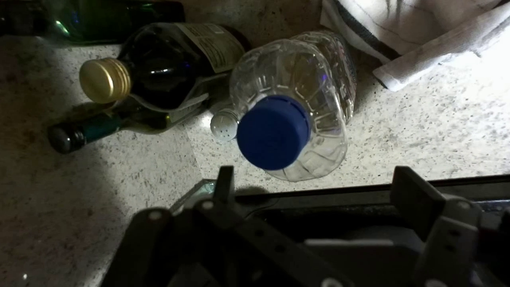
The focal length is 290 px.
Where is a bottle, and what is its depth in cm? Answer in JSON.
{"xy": [293, 80], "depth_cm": 18.2}
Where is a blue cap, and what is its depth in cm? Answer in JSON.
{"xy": [273, 128], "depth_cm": 16.2}
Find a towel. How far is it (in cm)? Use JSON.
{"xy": [418, 34], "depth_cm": 32.0}
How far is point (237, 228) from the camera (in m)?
0.094
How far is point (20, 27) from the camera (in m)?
0.258
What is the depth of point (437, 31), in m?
0.306
